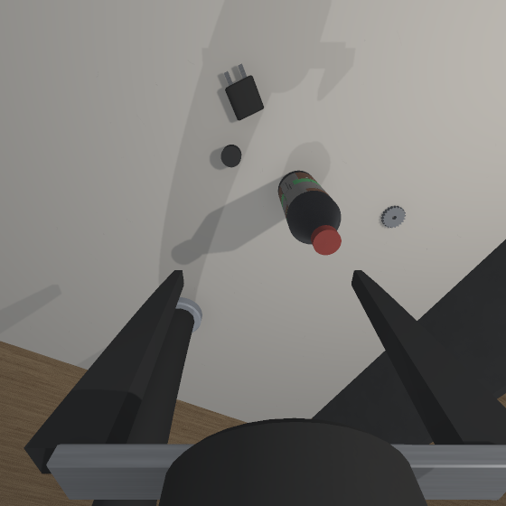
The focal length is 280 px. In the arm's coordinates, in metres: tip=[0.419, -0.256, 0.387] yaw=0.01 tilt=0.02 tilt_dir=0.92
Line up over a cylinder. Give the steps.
Cylinder: at (230, 155)
Where the gripper would land: (256, 171)
Gap right in the picture ≈ -0.041 m
Gap up in the picture ≈ 0.029 m
Picture right, in the arm's axes = (cos(yaw), sin(yaw)) = (cos(0.01), sin(0.01)) = (1.000, 0.010)
Picture up, in the arm's axes = (-sin(yaw), cos(yaw)) = (-0.010, 1.000)
Move = gap right × picture right + gap up × picture up = -0.041 × (1.000, 0.010) + 0.029 × (-0.010, 1.000) = (-0.041, 0.029) m
New position = tip + move = (0.419, -0.256) + (-0.041, 0.029) = (0.378, -0.227) m
Distance to move = √((-0.041)² + 0.029²) = 0.050 m
Already lined up (within 0.02 m)? 0.050 ≥ 0.02, so no
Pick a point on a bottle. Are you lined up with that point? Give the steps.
Bottle: at (310, 212)
Where the gripper would land: (256, 171)
Gap right in the picture ≈ 0.059 m
Gap up in the picture ≈ -0.013 m
Picture right, in the arm's axes = (cos(yaw), sin(yaw)) = (cos(0.01), sin(0.01)) = (1.000, 0.010)
Picture up, in the arm's axes = (-sin(yaw), cos(yaw)) = (-0.010, 1.000)
Move = gap right × picture right + gap up × picture up = 0.059 × (1.000, 0.010) + (-0.013) × (-0.010, 1.000) = (0.059, -0.012) m
New position = tip + move = (0.419, -0.256) + (0.059, -0.012) = (0.478, -0.268) m
Distance to move = √(0.059² + (-0.012)²) = 0.060 m
Lined up (within 0.02 m)? 0.060 ≥ 0.02, so no
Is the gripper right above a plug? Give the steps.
Plug: at (243, 95)
Where the gripper would land: (256, 171)
Gap right in the picture ≈ -0.020 m
Gap up in the picture ≈ 0.111 m
Picture right, in the arm's axes = (cos(yaw), sin(yaw)) = (cos(0.01), sin(0.01)) = (1.000, 0.010)
Picture up, in the arm's axes = (-sin(yaw), cos(yaw)) = (-0.010, 1.000)
Move = gap right × picture right + gap up × picture up = -0.020 × (1.000, 0.010) + 0.111 × (-0.010, 1.000) = (-0.021, 0.111) m
New position = tip + move = (0.419, -0.256) + (-0.021, 0.111) = (0.398, -0.145) m
Distance to move = √((-0.021)² + 0.111²) = 0.113 m
Lined up (within 0.02 m)? 0.113 ≥ 0.02, so no
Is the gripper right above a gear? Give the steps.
Gear: at (397, 215)
Where the gripper would land: (256, 171)
Gap right in the picture ≈ 0.253 m
Gap up in the picture ≈ -0.075 m
Picture right, in the arm's axes = (cos(yaw), sin(yaw)) = (cos(0.01), sin(0.01)) = (1.000, 0.010)
Picture up, in the arm's axes = (-sin(yaw), cos(yaw)) = (-0.010, 1.000)
Move = gap right × picture right + gap up × picture up = 0.253 × (1.000, 0.010) + (-0.075) × (-0.010, 1.000) = (0.254, -0.072) m
New position = tip + move = (0.419, -0.256) + (0.254, -0.072) = (0.673, -0.328) m
Distance to move = √(0.254² + (-0.072)²) = 0.264 m
Lined up (within 0.02 m)? 0.264 ≥ 0.02, so no
